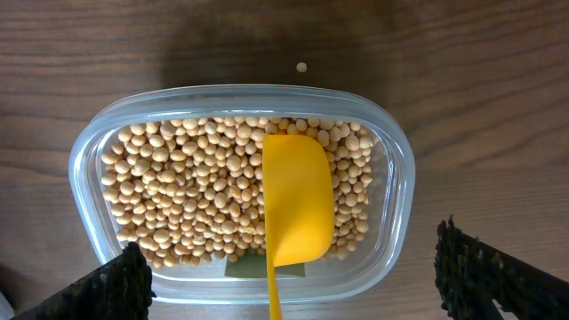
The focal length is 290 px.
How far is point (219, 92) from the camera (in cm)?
12.2
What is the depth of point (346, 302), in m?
0.273
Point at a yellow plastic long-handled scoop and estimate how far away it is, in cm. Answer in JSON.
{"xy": [297, 179], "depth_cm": 13.3}
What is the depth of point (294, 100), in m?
0.121
